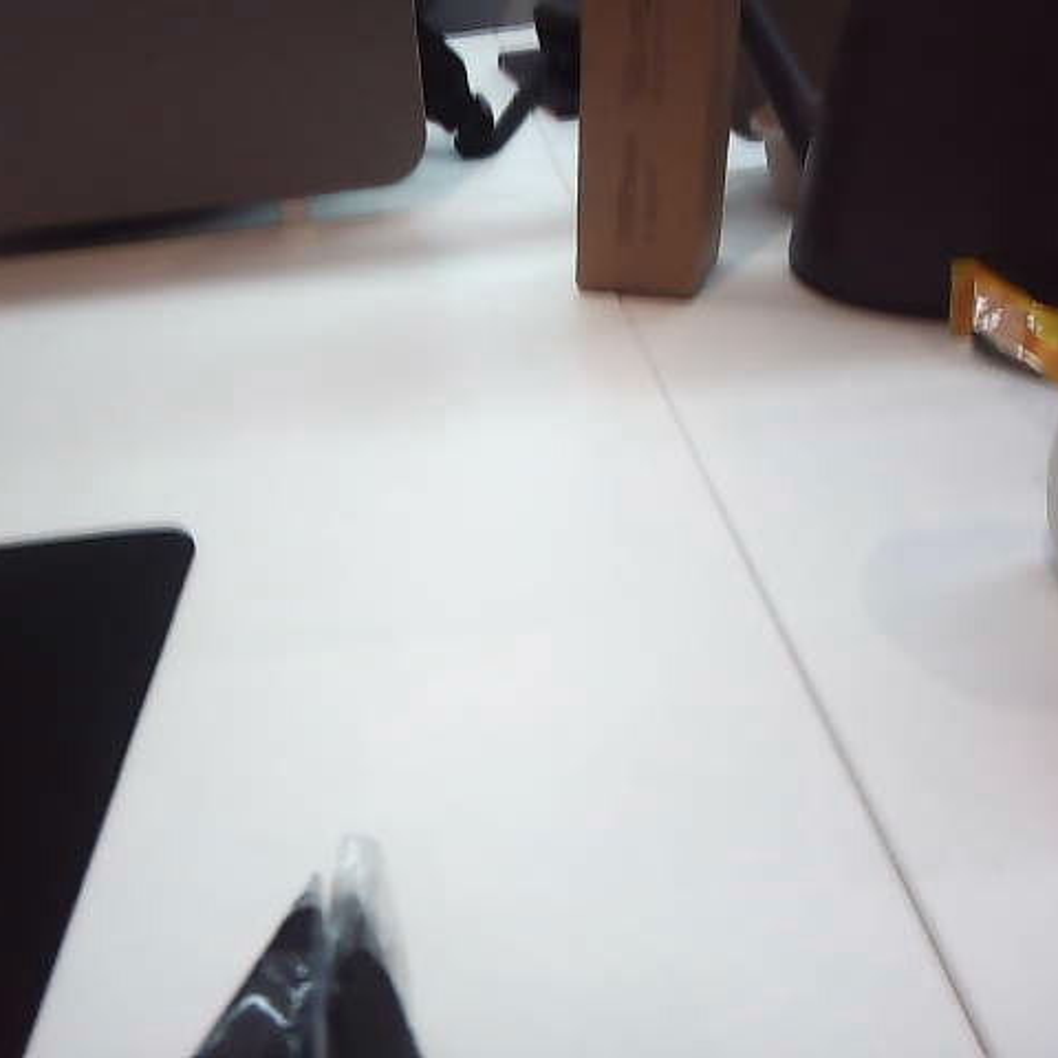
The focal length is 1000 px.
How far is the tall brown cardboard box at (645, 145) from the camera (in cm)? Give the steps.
True size ≈ 7.4 cm
Endpoints: (581, 144), (727, 148)
Apparent size = √((727 − 581)² + (148 − 144)²) = 146 px
Depth = focal length × true size ÷ apparent size = 1000 × 7.4 ÷ 146 = 50.7 cm
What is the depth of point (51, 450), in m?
0.480
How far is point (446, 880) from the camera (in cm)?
25.7
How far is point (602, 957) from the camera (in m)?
0.234
